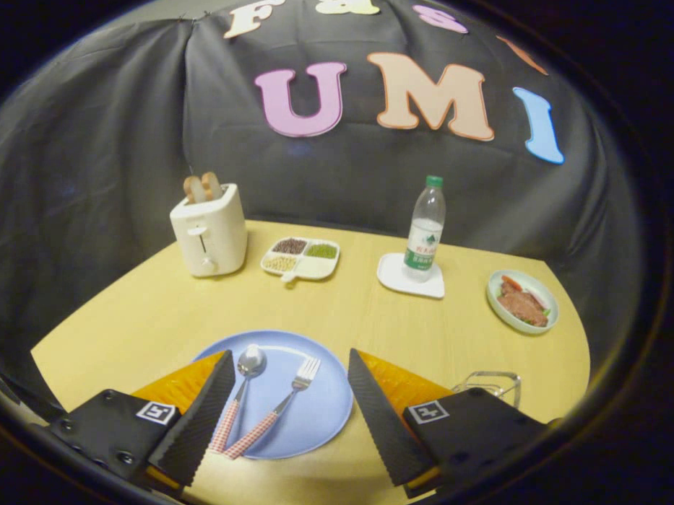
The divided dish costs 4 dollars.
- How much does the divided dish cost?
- The divided dish costs 4 dollars.
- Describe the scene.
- A light wooden table is set in front of a dark cloth decorated with colourful letters. On it are a white toaster with bread, a divided dish of beans, a bottle, a bowl of food, and a blue plate with cutlery. Two black and orange gripper fingers reach in from the bottom.
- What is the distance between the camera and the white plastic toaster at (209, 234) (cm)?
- Depth: 40.4 centimeters.
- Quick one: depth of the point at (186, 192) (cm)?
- It's about 42.9 centimeters away.
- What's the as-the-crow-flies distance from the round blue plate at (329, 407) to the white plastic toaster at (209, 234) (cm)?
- approx 39.2 centimeters
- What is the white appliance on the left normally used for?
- Toasting bread
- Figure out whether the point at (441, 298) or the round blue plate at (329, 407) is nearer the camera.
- Looks like the round blue plate at (329, 407).
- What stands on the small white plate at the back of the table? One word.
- Bottle
